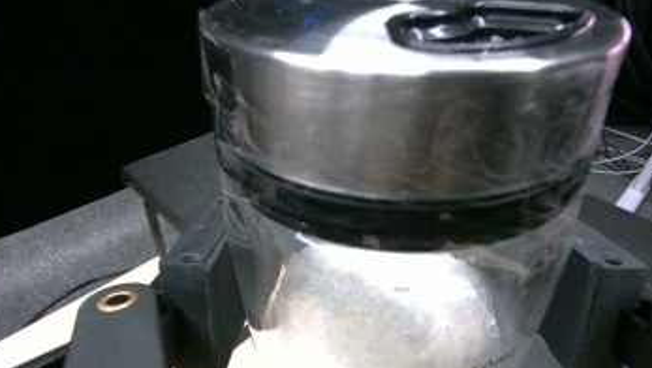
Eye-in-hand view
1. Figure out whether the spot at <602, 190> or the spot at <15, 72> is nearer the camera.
It looks like the spot at <15, 72> is nearer.
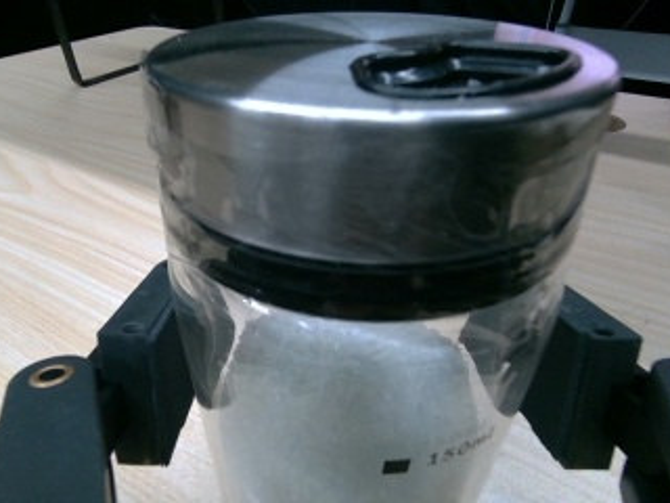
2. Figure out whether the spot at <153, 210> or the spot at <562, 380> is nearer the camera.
It looks like the spot at <562, 380> is nearer.
